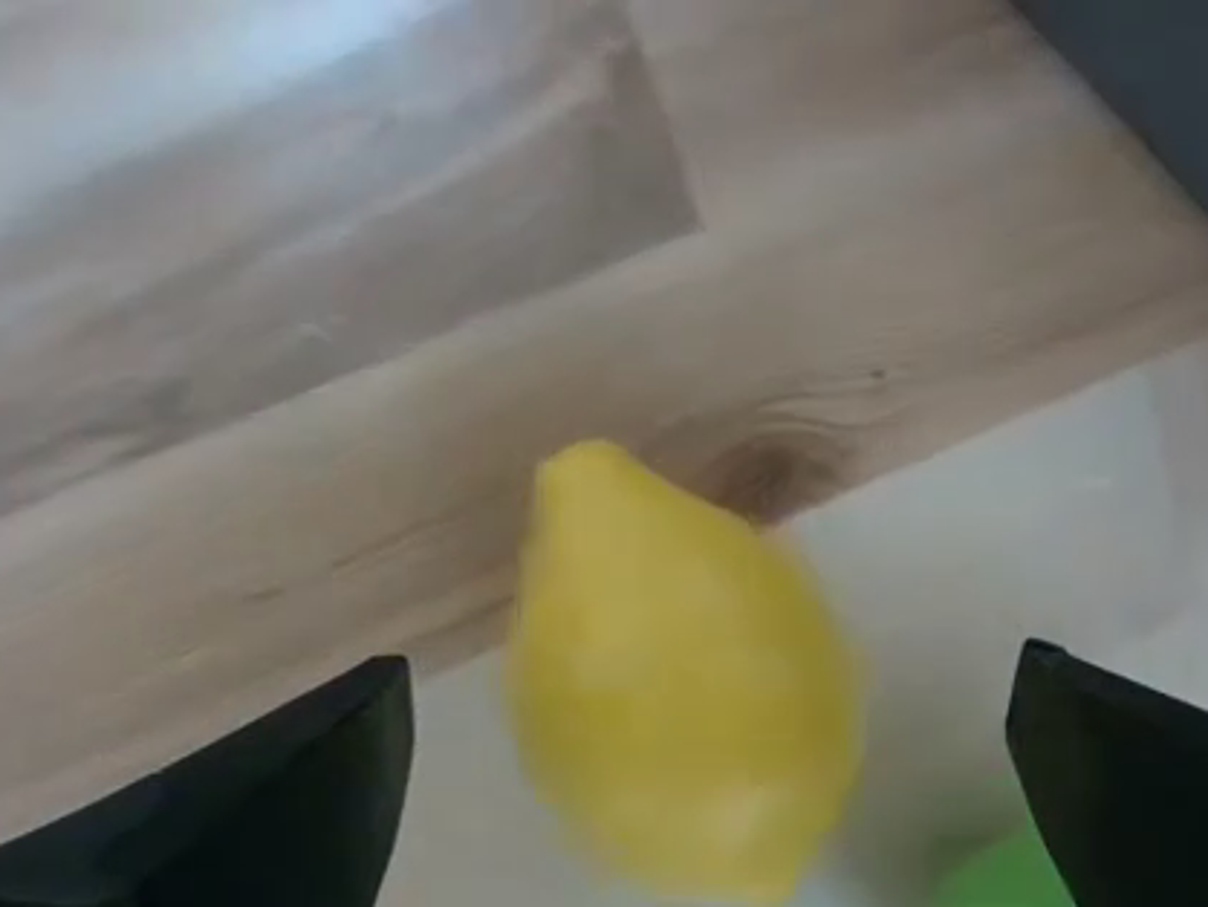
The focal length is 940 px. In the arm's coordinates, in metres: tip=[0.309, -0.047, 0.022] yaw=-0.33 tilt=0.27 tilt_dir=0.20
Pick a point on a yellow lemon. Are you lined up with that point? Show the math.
Yellow lemon: at (680, 709)
Going straight down, the gripper lands at: (705, 693)
Offset right in the image ≈ -0.004 m
Offset up in the image ≈ 0.001 m
Image right, in the arm's axes = (cos(yaw), sin(yaw)) = (cos(-0.33), sin(-0.33)) = (0.946, -0.324)
Image up, in the arm's axes = (-sin(yaw), cos(yaw)) = (0.324, 0.946)
Move = offset right × image right + offset up × image up = -0.004 × (0.946, -0.324) + 0.001 × (0.324, 0.946) = (-0.003, 0.002) m
New position = tip + move = (0.309, -0.047) + (-0.003, 0.002) = (0.306, -0.045) m
Length of the move = √((-0.003)² + 0.002²) = 0.004 m
Lined up (within 0.02 m)? 0.004 < 0.02, so yes
